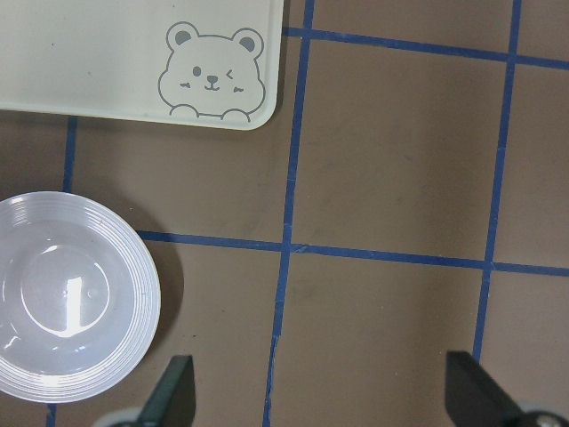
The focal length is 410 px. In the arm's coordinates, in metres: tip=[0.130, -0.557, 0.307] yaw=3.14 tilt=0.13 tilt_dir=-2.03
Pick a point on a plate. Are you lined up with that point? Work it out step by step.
Plate: pixel (80, 297)
Where the gripper would land: (282, 266)
Offset right in the image ≈ -0.225 m
Offset up in the image ≈ -0.027 m
Image right, in the arm's axes = (cos(yaw), sin(yaw)) = (cos(3.14), sin(3.14)) = (-1.000, 0.002)
Image up, in the arm's axes = (-sin(yaw), cos(yaw)) = (-0.002, -1.000)
Move = offset right × image right + offset up × image up = -0.225 × (-1.000, 0.002) + (-0.027) × (-0.002, -1.000) = (0.225, 0.027) m
Goal = tip + move = (0.130, -0.557) + (0.225, 0.027) = (0.355, -0.530) m
Distance to move = √(0.225² + 0.027²) = 0.227 m
Lined up (within 0.02 m)? 0.227 ≥ 0.02, so no
